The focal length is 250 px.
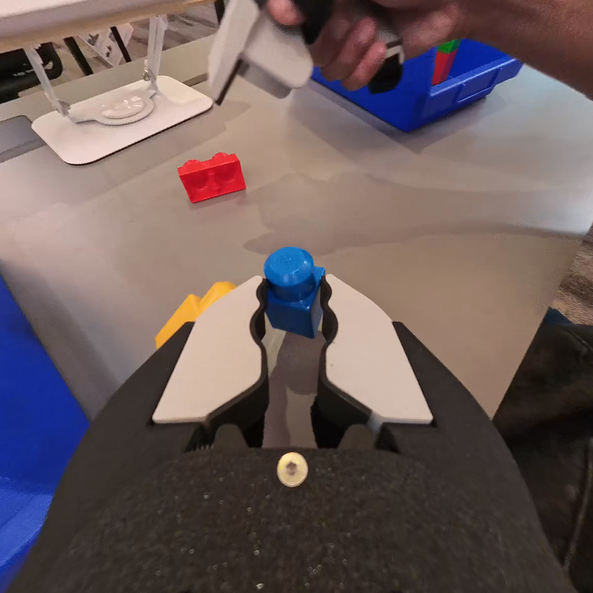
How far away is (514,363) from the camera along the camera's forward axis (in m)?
0.184

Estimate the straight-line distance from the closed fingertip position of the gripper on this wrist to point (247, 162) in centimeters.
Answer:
24.1

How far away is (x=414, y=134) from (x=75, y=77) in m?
3.118

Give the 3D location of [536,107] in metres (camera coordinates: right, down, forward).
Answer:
(0.354, -0.280, 0.368)

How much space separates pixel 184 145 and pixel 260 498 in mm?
403

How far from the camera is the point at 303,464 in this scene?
50mm

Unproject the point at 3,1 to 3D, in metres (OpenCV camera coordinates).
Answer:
(-0.231, -0.233, 0.197)

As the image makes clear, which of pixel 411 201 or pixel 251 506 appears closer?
pixel 251 506

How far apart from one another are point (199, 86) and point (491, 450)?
578mm

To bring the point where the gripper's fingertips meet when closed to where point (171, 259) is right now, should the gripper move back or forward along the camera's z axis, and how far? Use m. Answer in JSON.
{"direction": "forward", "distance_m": 0.096}

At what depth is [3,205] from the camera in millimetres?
281

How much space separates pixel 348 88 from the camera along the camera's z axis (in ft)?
0.711

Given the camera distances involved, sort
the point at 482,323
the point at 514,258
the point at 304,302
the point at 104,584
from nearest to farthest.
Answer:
1. the point at 104,584
2. the point at 304,302
3. the point at 482,323
4. the point at 514,258

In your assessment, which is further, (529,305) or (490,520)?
(529,305)

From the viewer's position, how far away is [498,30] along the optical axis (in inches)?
7.43

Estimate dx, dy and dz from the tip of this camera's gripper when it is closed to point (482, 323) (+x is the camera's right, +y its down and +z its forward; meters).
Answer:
(0.150, 0.031, 0.057)

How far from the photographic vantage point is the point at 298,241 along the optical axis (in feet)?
0.813

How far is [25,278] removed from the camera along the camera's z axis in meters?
0.230

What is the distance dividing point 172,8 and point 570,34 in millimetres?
373

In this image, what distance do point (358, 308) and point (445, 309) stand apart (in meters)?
0.146

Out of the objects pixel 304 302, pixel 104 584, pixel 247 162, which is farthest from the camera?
pixel 247 162

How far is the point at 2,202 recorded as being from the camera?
28.3 centimetres

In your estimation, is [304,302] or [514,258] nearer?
[304,302]

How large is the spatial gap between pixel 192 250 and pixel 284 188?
0.126m

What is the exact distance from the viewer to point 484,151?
0.315 m

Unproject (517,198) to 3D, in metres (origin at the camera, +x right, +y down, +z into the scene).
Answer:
(0.242, -0.107, 0.272)

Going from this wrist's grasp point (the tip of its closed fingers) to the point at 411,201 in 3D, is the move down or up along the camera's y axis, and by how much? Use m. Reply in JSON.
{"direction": "up", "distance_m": 0.095}
